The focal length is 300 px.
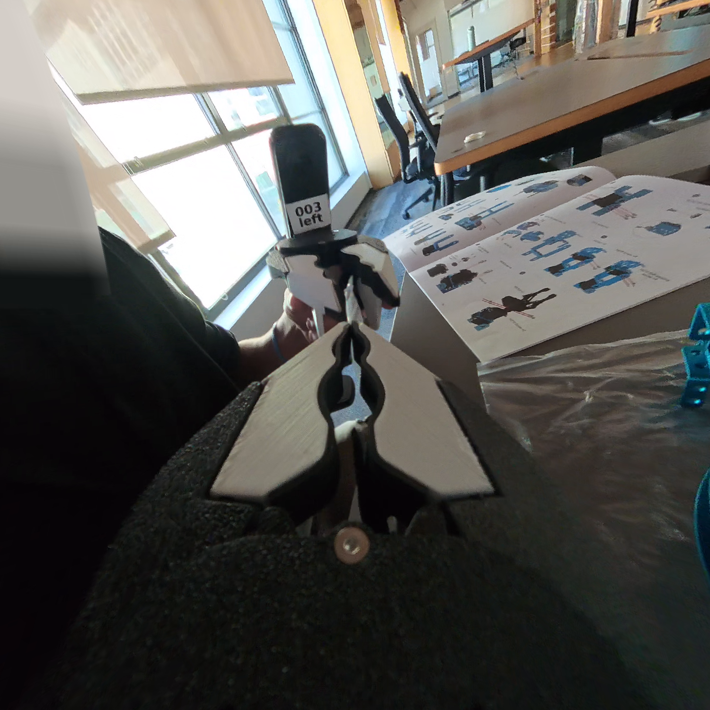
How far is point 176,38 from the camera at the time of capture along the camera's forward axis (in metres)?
1.748

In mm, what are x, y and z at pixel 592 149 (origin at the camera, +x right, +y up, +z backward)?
(637, 549, -797)

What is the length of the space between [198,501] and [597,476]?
0.623 feet

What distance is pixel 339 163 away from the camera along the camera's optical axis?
4343 millimetres

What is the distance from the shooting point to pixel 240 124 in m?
2.489

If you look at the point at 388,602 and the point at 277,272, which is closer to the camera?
the point at 388,602

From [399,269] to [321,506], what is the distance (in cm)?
230.3

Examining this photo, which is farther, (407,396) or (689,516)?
(689,516)

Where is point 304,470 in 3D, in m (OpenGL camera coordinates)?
(-0.012, -0.027, -0.068)

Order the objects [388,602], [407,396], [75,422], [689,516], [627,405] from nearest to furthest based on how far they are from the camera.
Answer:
[388,602] < [407,396] < [689,516] < [627,405] < [75,422]

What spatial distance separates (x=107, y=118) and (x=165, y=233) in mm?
601

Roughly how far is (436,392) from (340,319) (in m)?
0.090

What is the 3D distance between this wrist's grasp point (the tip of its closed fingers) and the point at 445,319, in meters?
0.182

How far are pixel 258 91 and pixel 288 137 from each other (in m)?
3.540

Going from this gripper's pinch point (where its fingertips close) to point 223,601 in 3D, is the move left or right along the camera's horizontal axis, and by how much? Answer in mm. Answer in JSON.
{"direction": "left", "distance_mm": 19}

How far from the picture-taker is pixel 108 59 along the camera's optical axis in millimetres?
1412

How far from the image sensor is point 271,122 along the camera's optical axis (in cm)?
285.0

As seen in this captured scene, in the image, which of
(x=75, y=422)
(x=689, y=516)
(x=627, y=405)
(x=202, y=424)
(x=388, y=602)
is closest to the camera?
(x=388, y=602)

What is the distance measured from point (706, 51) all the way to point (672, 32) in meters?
0.512

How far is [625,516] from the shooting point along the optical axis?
0.463 feet

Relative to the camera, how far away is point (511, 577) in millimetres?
47

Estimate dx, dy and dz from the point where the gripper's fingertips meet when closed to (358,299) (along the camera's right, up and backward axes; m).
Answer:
(0.004, 0.029, -0.086)

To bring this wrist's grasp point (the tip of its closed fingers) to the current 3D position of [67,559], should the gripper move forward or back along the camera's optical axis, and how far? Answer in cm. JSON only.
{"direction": "forward", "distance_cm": 2.9}

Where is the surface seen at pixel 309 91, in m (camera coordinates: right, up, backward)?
(-0.579, 3.338, -3.780)

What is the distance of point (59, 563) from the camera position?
0.178 metres

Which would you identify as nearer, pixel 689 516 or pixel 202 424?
pixel 689 516

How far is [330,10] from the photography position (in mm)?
3403
